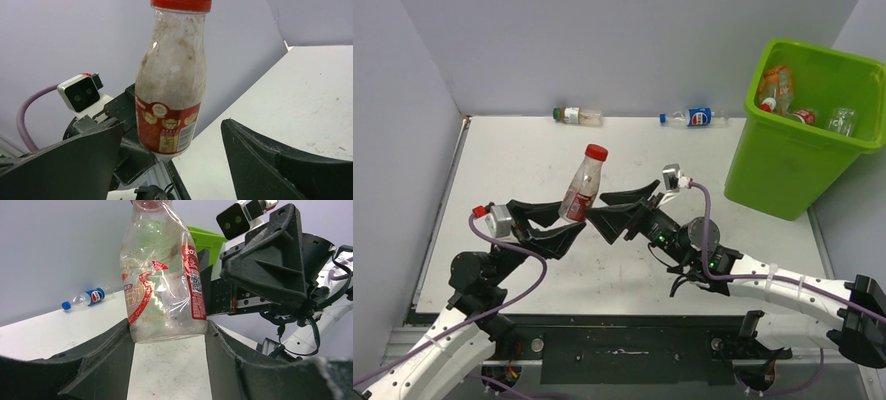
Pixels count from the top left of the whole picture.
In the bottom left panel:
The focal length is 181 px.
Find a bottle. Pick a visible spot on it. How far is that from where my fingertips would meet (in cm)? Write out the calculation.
Where the fingertips would meet: pixel (169, 322), depth ≈ 14.9 cm
Bottle: pixel (162, 283), depth ≈ 11.7 cm
Forward = object depth − fingertip depth = 11.7 − 14.9 = -3.2 cm
Right of the fingertips ≈ -0.3 cm
Down from the fingertips ≈ -2.9 cm
Distance = √(forward² + right² + down²) = √((-3.2)² + (-0.3)² + (-2.9)²) = 4.3 cm
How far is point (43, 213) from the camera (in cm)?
53.8
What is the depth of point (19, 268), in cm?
54.3
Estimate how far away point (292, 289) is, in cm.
15.3
